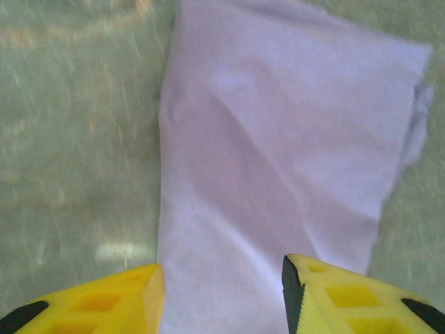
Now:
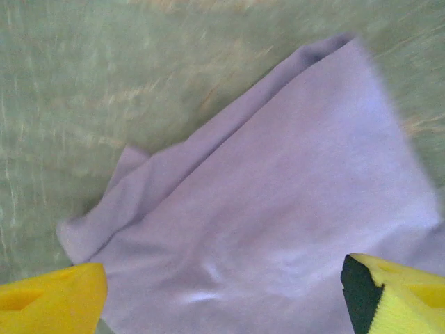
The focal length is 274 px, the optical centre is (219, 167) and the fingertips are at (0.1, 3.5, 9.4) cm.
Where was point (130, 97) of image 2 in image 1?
[15, 133]
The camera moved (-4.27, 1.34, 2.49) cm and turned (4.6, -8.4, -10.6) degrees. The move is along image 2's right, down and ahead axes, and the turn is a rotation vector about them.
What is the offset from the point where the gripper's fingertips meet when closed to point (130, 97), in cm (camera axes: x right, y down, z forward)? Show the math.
Match in image 1: (15, 133)
Lens distortion: small
Corrected for the turn = (15, 133) rotated by (-4.6, 8.4, 10.6) degrees = (80, 127)
Disparity in x = 80 - 130 = -50 px
Pixels from centre = 80 - 219 = -139 px
Depth = (focal length * move right - pixels from centre * move ahead) / disparity = (274 * (-4.27) - (-139) * 2.49) / (-50) = (-1169.98 - (-346.11)) / (-50) = -823.87 / (-50) = 16.5 cm
Right of the camera = (x - centre x) * depth / focal length = (130 - 219) * 16.5 / 274 = -5.4 cm
Down from the camera = (y - centre y) * depth / focal length = (97 - 167) * 16.5 / 274 = -4.2 cm
From the fingertips = (right, down, depth) - fingertips = (-5.4, -4.2, 16.5) - (0.1, 3.5, 9.4) = (-5.5, -7.7, 7.1) cm
Between the fingers? no
